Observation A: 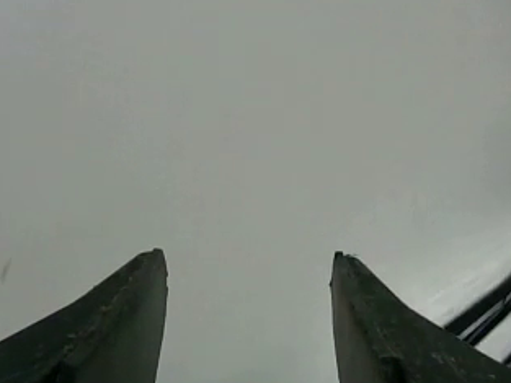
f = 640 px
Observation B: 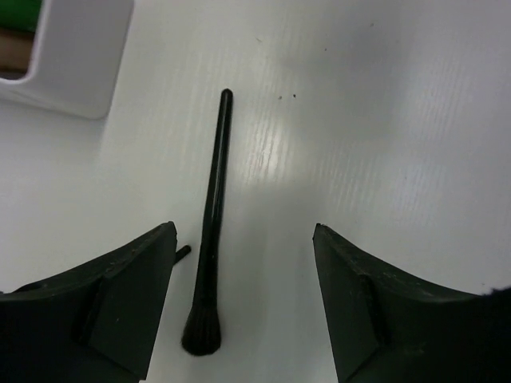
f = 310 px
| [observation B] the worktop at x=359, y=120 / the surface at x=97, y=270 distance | 17.4 cm. |
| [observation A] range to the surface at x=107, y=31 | 40.1 cm. |
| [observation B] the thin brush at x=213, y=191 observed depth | 20.1 cm. |
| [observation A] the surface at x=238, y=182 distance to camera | 36.4 cm. |
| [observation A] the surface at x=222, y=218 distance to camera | 35.9 cm. |
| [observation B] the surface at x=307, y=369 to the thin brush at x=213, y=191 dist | 13.1 cm. |
